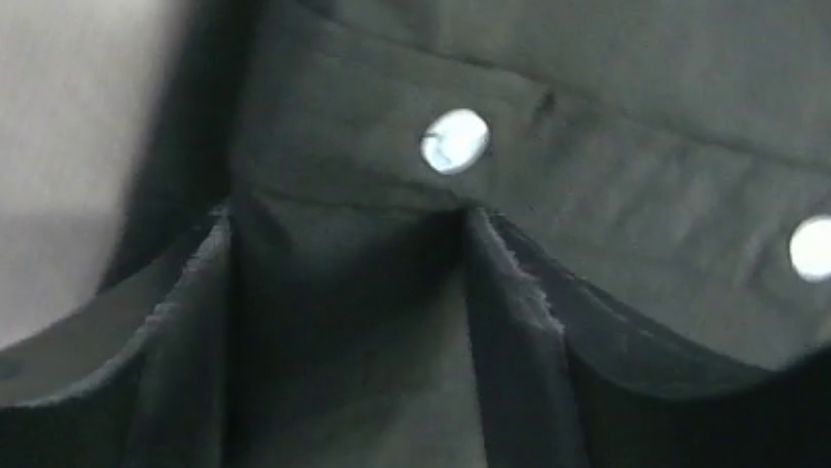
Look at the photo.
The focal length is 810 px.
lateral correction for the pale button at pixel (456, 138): right
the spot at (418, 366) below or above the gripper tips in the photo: below
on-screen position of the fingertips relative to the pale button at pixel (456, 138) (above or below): below
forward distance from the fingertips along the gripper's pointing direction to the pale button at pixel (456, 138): 7 millimetres
